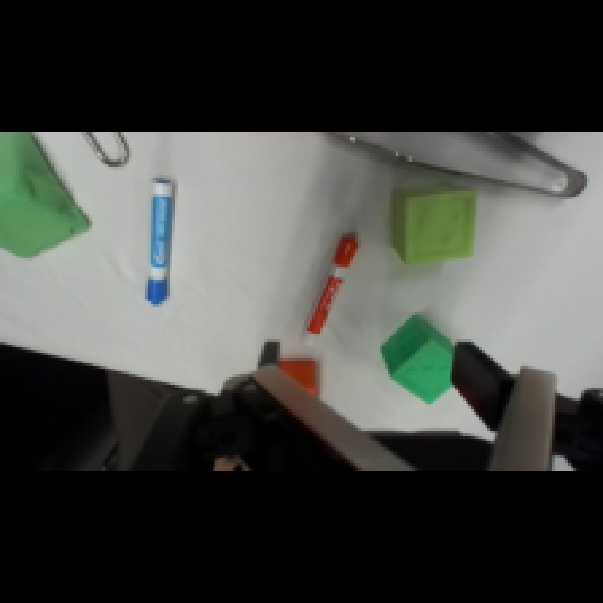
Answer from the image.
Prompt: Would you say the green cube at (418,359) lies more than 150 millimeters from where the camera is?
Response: Yes

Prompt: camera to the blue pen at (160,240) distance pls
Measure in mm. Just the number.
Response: 299

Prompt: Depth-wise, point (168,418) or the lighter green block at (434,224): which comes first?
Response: point (168,418)

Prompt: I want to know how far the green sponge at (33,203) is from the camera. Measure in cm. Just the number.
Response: 27.0

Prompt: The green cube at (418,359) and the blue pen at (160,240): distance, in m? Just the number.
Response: 0.266

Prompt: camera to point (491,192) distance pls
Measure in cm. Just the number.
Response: 29.6

